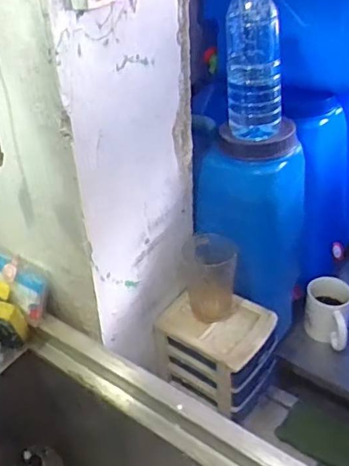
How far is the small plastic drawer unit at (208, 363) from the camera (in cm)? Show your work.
Endpoints: (235, 295), (235, 420)
Real size ≈ 21.2 cm
Size in the image = 420 - 295 = 125 px
Focal length ≈ 530 px
Distance = focal length · real size / size in the image = 530 · 21.2 / 125 = 89.9 cm
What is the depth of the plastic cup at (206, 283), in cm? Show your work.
Endpoints: (209, 233), (209, 323)
Real size ≈ 15.1 cm
Size in the image = 323 - 233 = 90 px
Distance = focal length · real size / size in the image = 530 · 15.1 / 90 = 88.9 cm
